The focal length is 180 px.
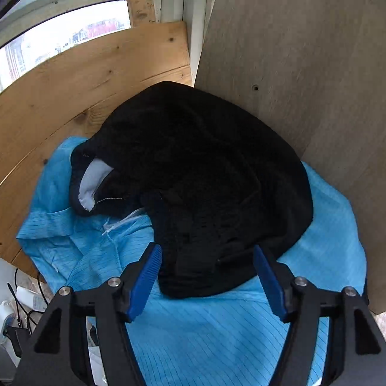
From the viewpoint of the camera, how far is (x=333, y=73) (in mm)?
104

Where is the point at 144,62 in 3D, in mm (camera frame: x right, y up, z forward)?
(-74, 188, 209)

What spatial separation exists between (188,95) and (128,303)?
225mm

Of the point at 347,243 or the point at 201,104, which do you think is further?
the point at 201,104

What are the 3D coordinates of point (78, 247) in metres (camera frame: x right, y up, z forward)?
(-0.156, -0.071, 0.203)

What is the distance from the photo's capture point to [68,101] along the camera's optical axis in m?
0.16

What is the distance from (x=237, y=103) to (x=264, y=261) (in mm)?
178

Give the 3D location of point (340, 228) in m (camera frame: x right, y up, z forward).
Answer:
(0.118, -0.029, 0.109)

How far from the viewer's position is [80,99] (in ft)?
0.57

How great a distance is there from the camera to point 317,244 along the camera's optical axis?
0.12 m

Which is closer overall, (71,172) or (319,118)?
(319,118)

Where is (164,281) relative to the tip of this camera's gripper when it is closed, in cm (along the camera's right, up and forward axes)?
(-3.4, -3.0, 0.2)

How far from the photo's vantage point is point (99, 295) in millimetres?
63

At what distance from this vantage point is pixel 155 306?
12.2 centimetres

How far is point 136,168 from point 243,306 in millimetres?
183

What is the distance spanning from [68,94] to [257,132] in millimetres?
224

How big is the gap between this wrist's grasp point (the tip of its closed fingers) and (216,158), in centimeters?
9.8

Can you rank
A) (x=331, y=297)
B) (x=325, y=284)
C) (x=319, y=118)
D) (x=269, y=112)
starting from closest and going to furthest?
(x=331, y=297) → (x=325, y=284) → (x=319, y=118) → (x=269, y=112)

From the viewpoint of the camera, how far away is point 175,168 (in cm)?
20.6

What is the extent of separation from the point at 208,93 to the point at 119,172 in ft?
0.48

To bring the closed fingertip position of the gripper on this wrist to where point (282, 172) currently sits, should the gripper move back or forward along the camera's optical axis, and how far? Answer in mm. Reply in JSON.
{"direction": "forward", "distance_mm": 25}

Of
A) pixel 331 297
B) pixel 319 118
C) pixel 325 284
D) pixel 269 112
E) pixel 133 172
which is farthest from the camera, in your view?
pixel 133 172

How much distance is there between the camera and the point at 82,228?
0.709 ft

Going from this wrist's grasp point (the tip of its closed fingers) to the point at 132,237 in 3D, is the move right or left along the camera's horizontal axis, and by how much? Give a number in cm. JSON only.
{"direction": "left", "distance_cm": 7.6}

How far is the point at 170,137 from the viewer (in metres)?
0.21

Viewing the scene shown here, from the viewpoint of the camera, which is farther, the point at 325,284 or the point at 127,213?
the point at 127,213

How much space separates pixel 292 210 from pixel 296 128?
91 millimetres
